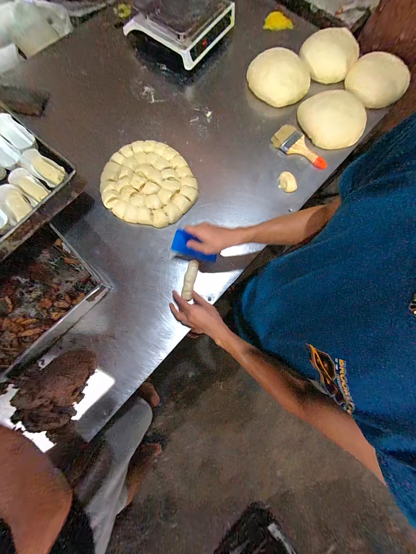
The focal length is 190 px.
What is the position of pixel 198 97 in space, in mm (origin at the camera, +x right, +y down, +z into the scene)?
(-45, -853, 895)

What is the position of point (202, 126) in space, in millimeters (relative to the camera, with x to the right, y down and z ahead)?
(-23, -591, 741)

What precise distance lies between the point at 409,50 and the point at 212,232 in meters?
1.26

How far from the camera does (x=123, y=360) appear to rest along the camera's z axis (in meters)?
0.53

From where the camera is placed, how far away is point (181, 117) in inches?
28.43

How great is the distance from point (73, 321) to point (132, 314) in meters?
0.17

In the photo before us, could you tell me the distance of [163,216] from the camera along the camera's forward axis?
609 mm

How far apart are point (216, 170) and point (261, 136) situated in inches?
8.92

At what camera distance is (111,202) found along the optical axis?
0.62m

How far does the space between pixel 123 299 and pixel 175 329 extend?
18.2cm

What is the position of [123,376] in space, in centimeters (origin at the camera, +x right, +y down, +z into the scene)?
(-23.4, 27.6, 52.4)

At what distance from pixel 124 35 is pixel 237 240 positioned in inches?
42.70

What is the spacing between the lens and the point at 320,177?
678mm

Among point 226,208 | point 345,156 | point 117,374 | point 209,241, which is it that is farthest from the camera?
point 345,156

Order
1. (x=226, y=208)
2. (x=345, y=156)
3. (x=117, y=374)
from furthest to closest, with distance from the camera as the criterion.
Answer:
(x=345, y=156) → (x=226, y=208) → (x=117, y=374)

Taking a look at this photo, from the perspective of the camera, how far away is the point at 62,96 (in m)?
0.76

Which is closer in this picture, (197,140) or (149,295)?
(149,295)

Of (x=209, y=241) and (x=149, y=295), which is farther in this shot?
(x=149, y=295)

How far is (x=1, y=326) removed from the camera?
0.54 m

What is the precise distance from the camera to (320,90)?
2.494 ft

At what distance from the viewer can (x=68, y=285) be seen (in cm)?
57.6

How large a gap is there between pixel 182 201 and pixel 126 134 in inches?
15.87

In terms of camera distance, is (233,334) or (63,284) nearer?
(233,334)
